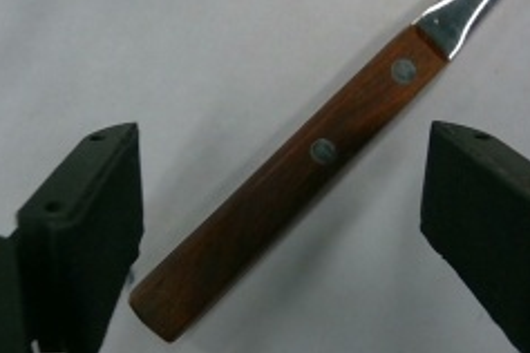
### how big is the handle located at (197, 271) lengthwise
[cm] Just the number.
9.8

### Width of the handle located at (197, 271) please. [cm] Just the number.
1.4

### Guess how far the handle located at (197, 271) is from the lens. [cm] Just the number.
12.0

